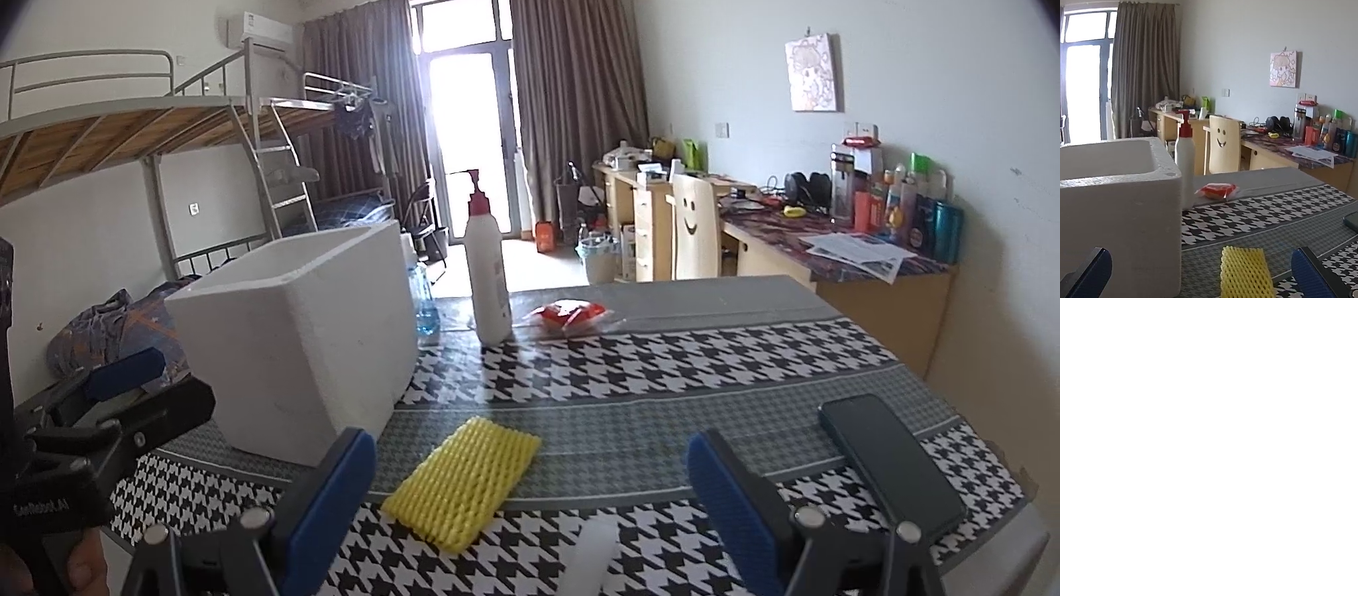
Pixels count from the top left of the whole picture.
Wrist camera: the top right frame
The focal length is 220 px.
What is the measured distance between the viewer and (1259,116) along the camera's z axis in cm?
194.7

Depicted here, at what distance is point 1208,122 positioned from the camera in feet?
6.522

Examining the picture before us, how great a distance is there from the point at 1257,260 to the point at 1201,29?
3.231 metres

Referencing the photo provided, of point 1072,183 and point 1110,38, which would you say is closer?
point 1072,183

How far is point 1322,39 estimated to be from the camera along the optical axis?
4.024ft

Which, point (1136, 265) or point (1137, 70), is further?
point (1137, 70)

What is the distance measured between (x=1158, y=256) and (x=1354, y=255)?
1.129 feet

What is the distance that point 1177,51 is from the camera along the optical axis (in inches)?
144.82

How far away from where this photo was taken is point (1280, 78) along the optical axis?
5.429 feet

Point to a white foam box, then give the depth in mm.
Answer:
(1101, 211), 160 mm

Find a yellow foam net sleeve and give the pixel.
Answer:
[1247,280]

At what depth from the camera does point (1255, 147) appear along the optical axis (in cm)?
110.9

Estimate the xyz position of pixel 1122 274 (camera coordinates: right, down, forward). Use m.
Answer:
(-0.089, 0.125, 0.182)

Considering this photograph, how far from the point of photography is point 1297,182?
0.637 meters

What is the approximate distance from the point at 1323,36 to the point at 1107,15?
3596 mm

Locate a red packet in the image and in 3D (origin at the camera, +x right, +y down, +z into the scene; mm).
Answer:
[1217, 191], at (19, 95, 485)

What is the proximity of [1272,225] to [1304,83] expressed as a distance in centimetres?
135.5

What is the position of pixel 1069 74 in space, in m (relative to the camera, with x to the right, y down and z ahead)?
(-2.353, -1.405, 3.074)

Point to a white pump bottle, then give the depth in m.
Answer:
[1185, 159], 0.413 m

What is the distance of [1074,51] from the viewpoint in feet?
9.896

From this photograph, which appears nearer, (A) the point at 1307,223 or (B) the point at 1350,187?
(A) the point at 1307,223
